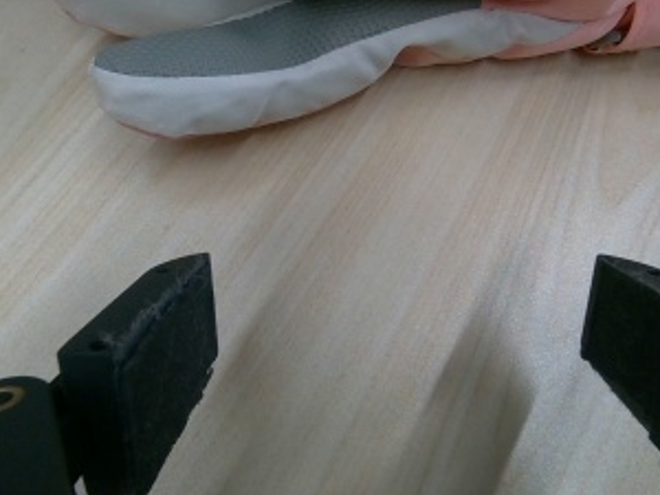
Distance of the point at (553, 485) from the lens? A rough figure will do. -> 11 cm
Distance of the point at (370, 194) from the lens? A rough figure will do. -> 13 cm
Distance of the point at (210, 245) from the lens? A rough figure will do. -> 12 cm
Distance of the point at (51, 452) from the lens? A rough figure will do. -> 5 cm
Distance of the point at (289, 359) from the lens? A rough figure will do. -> 11 cm
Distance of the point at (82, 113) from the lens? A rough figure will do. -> 14 cm
